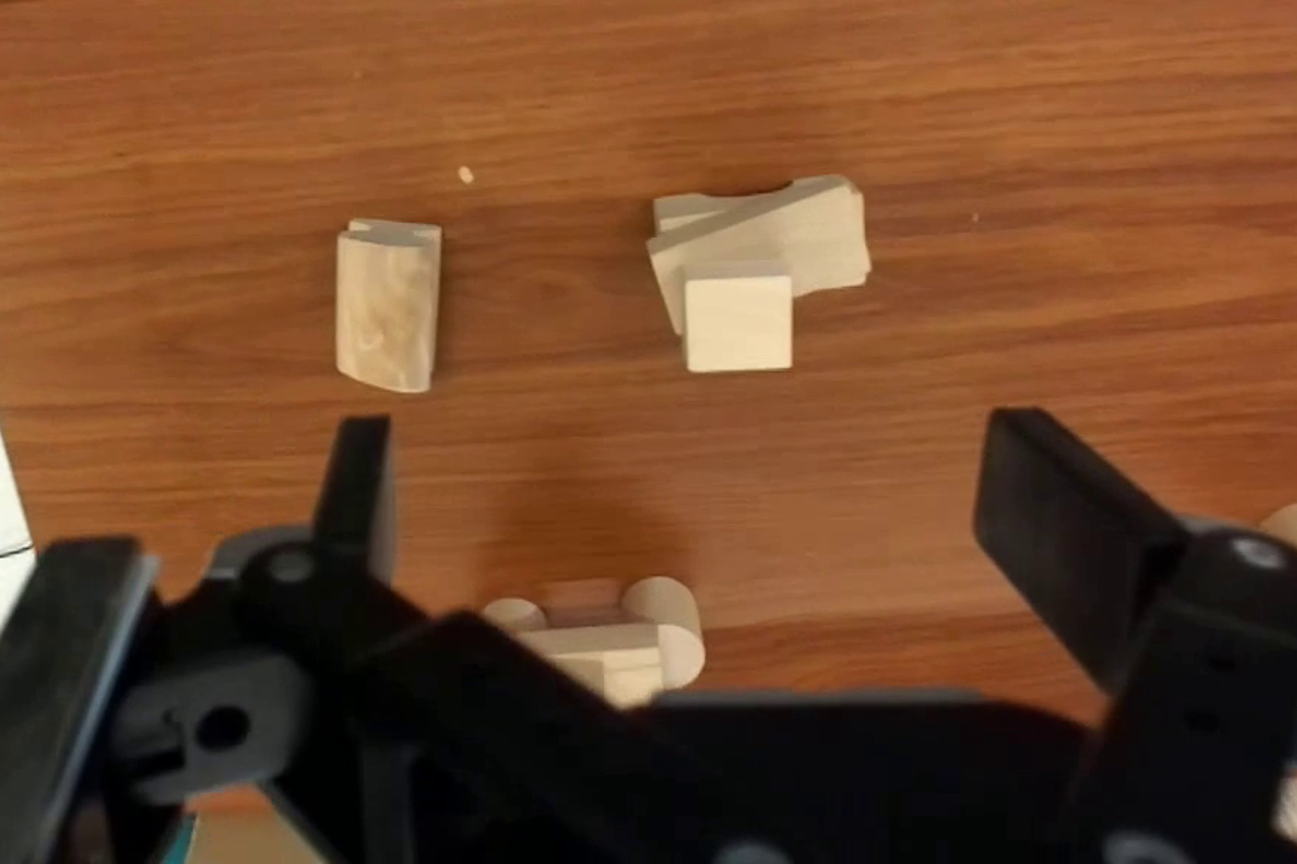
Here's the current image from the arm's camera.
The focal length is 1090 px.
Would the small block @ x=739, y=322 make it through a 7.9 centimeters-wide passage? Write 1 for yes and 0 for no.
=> 1
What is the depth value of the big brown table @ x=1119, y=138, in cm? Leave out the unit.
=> 35.9
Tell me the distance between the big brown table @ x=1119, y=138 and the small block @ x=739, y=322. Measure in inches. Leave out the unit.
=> 5.7
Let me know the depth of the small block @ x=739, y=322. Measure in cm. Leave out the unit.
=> 33.9
